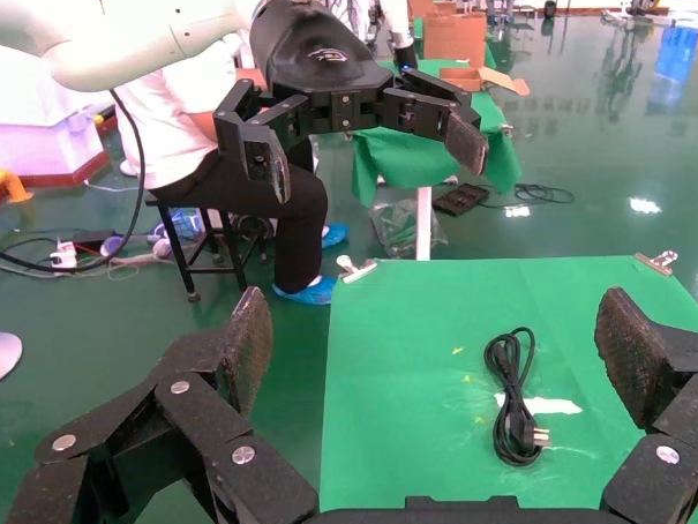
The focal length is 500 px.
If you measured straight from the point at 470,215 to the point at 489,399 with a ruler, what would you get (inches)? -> It comes to 75.3 inches.
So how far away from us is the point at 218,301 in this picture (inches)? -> Somewhere near 74.4 inches.
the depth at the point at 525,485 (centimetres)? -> Close to 52.3 centimetres.
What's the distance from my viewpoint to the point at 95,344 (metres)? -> Roughly 1.711 metres from the viewpoint.
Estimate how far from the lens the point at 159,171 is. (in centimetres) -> That's 128.6 centimetres.
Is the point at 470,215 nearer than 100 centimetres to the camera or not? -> no
